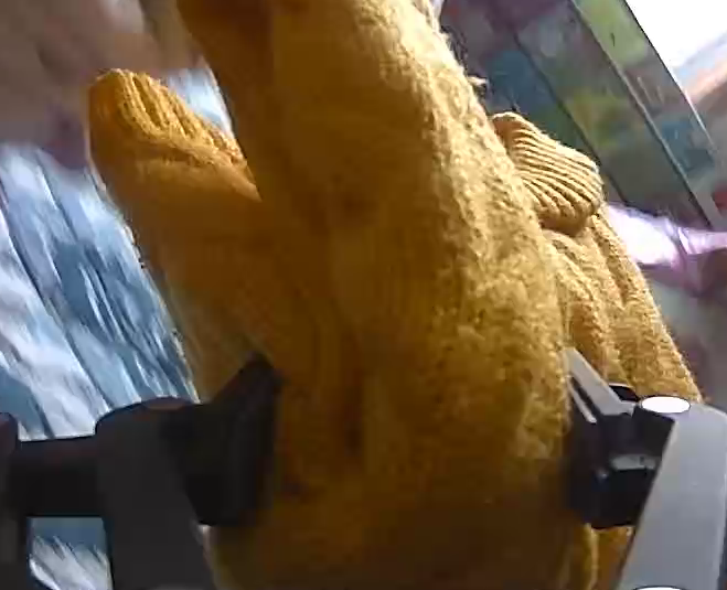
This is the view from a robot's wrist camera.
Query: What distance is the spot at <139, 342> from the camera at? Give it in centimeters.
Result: about 40.1 cm
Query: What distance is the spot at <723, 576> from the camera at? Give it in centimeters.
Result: about 6.7 cm
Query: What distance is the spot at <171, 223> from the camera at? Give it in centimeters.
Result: about 12.9 cm
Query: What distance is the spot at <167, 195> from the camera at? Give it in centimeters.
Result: about 13.0 cm
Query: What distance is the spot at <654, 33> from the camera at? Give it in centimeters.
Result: about 181.9 cm
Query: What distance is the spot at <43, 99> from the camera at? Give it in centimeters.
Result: about 29.5 cm
